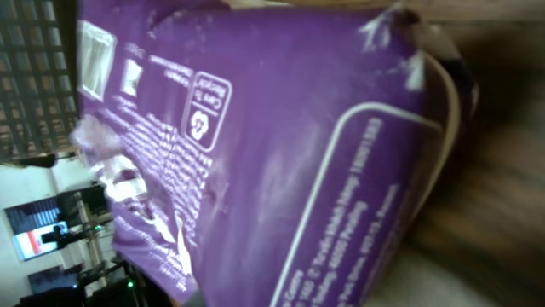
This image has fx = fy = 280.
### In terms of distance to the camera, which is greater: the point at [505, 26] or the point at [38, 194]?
the point at [38, 194]

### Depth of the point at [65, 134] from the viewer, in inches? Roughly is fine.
19 in

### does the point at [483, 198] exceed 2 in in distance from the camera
yes

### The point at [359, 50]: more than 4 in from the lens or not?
no

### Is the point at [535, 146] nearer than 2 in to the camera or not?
no

